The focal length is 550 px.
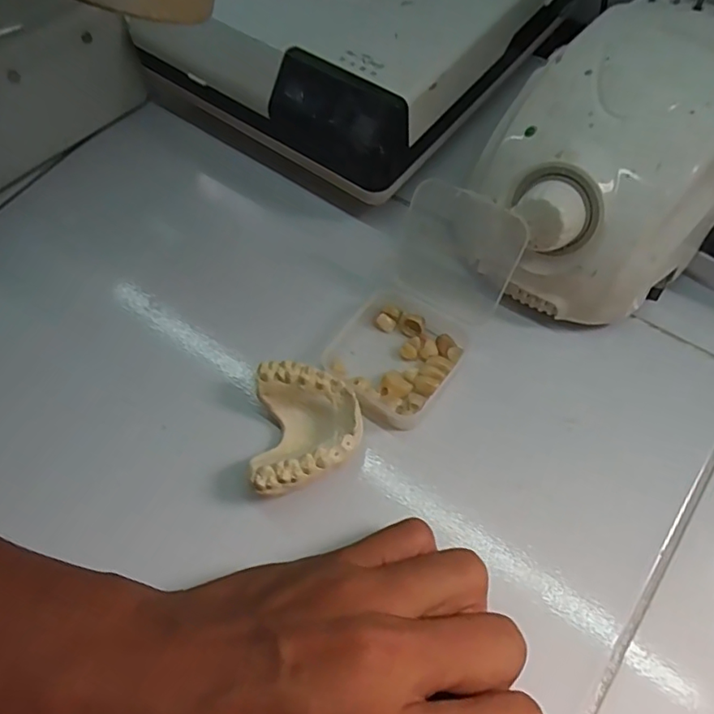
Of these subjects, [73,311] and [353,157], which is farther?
[73,311]

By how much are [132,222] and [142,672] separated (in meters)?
0.363

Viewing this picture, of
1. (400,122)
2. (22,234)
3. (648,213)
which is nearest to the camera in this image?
(648,213)

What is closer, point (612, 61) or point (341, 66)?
point (612, 61)

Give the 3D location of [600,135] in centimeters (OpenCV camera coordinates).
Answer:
(10.2, -9.3, 23.2)

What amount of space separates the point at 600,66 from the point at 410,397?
168 mm

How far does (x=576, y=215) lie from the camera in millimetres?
231

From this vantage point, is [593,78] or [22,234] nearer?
[593,78]

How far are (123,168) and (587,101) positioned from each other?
31.6 centimetres

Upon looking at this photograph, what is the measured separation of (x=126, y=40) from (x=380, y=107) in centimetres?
18.8

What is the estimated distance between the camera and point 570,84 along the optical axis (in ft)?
0.795

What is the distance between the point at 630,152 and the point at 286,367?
17.0 centimetres

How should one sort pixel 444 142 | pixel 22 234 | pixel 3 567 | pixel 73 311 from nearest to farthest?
pixel 3 567
pixel 444 142
pixel 22 234
pixel 73 311

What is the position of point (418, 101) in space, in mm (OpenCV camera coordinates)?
(30, -124, 268)

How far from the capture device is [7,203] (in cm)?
34.6

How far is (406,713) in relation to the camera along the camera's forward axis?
0.161m

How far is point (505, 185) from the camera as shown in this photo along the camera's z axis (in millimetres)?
253

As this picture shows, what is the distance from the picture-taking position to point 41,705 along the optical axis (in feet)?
0.551

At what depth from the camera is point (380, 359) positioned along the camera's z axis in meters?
0.282

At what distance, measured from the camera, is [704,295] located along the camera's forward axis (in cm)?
28.0

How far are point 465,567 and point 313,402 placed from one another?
3.76 inches

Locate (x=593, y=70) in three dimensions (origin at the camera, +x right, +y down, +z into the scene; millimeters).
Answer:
(103, -125, 240)

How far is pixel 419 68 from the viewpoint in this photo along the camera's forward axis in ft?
0.888
